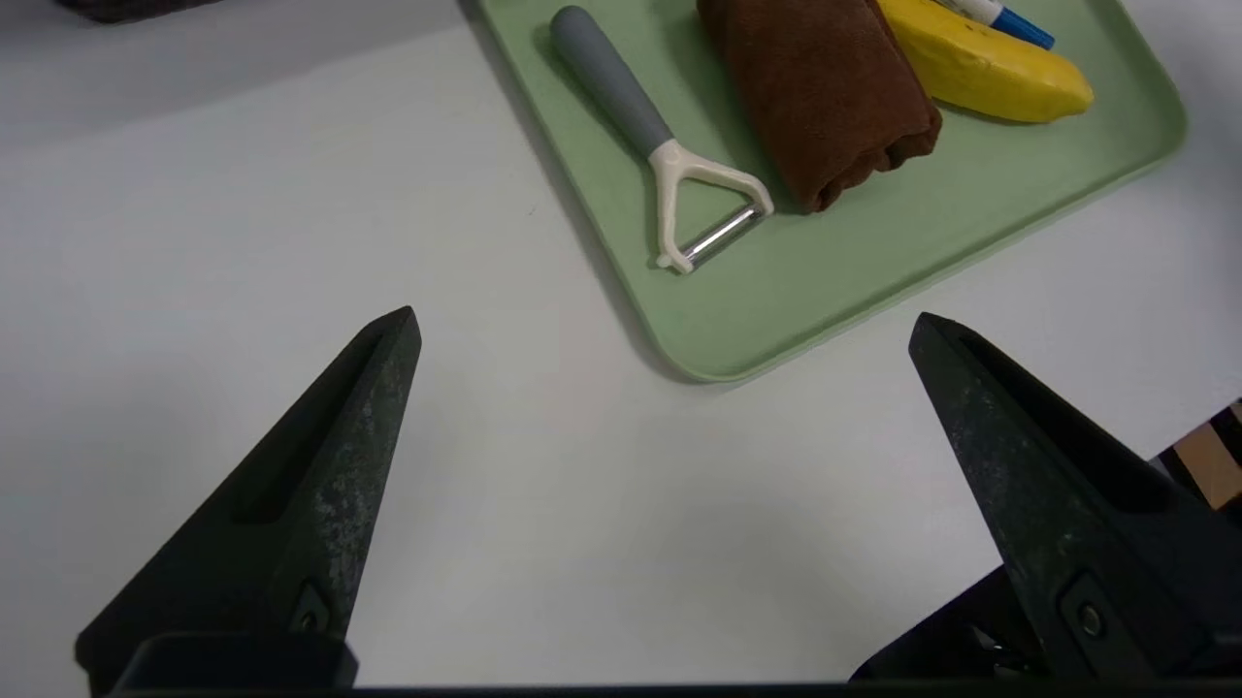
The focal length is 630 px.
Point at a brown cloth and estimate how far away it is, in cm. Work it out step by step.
Pixel: (842, 112)
Opposite edges: (747, 112), (892, 35)
Span in the image = sqrt((892 - 747)^2 + (112 - 35)^2) = 164 px
True span: about 7.5 cm
Depth = focal length * true span / span in the image = 630 * 7.5 / 164 = 28.8 cm
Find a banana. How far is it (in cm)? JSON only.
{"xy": [990, 74], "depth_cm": 33.0}
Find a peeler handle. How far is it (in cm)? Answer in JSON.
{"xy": [584, 47], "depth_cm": 30.3}
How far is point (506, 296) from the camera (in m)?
0.290
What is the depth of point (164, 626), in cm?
6.1
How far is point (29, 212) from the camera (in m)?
0.261
